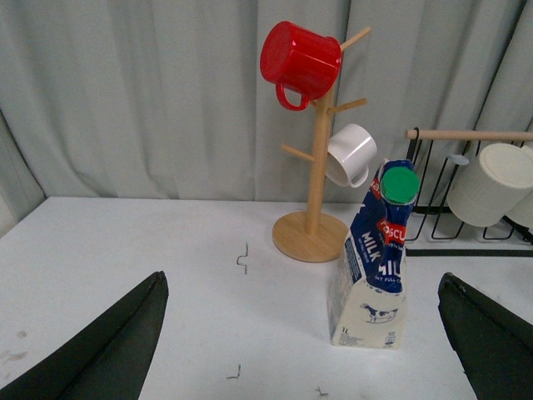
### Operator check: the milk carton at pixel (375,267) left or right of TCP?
right

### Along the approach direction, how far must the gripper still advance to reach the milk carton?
15.7 cm

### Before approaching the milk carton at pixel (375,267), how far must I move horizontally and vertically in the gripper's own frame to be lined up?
right: 9.0 cm, down: 13.1 cm

